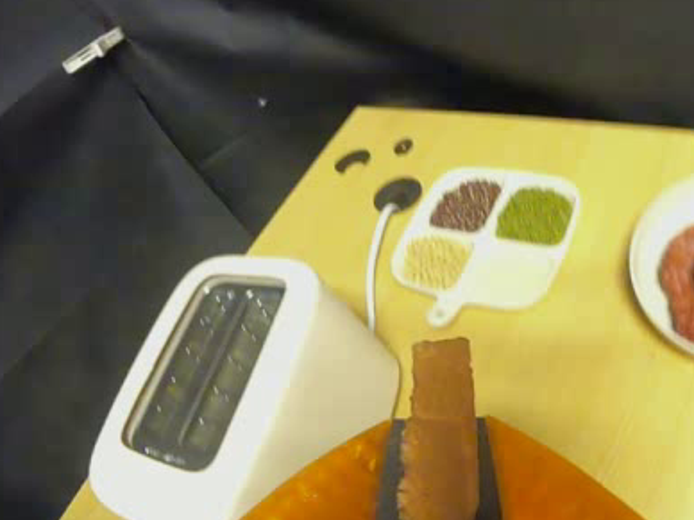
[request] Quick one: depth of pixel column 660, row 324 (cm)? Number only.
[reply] 38.5
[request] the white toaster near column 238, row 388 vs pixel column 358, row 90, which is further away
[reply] pixel column 358, row 90
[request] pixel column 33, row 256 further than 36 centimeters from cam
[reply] Yes
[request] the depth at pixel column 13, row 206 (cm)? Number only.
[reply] 75.9
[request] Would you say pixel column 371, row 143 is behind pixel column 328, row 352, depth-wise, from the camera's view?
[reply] Yes
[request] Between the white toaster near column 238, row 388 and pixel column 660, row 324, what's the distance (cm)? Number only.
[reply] 29.7
